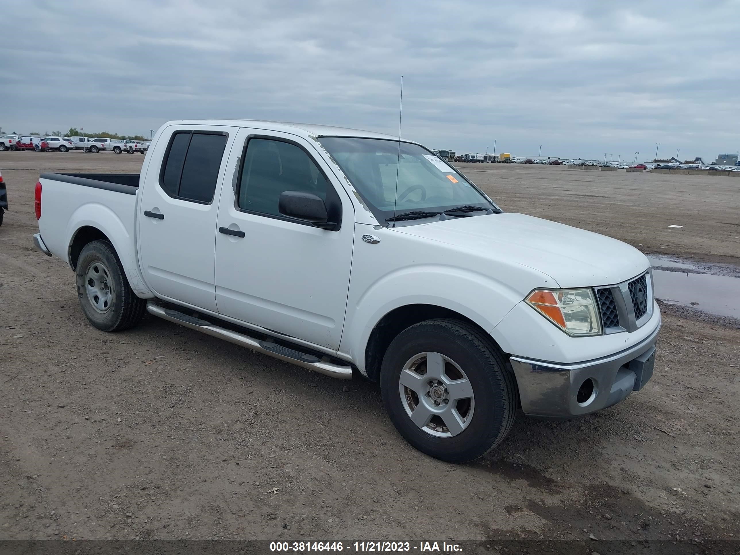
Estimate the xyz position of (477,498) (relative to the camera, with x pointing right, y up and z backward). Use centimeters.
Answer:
(58, -120, -319)

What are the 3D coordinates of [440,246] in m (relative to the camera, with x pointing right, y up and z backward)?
(0.40, 0.18, -3.38)

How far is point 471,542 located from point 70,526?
1.93m

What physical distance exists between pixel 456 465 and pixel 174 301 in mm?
2753

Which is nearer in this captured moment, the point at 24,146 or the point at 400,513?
the point at 400,513

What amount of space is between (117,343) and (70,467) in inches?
84.6

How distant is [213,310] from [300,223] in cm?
119

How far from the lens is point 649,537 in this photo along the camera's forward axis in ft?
9.61

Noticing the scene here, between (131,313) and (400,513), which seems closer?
(400,513)

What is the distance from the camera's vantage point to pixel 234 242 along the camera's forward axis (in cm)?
429

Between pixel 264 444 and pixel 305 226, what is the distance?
1.42 meters

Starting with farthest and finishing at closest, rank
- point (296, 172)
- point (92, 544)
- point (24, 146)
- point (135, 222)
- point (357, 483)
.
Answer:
point (24, 146)
point (135, 222)
point (296, 172)
point (357, 483)
point (92, 544)

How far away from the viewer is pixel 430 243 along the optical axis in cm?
342

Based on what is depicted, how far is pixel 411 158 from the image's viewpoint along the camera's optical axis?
4.62 m

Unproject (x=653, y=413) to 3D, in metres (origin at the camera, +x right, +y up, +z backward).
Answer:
(2.06, -0.99, -4.27)

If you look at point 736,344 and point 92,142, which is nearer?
point 736,344

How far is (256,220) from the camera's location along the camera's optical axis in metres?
4.16

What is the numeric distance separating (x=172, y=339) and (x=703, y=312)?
5848 millimetres

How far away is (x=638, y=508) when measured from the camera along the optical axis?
10.4ft

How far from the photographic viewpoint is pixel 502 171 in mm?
59219

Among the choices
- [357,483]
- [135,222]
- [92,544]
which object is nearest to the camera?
[92,544]

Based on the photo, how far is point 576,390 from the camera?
10.0 feet

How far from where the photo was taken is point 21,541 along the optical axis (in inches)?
107
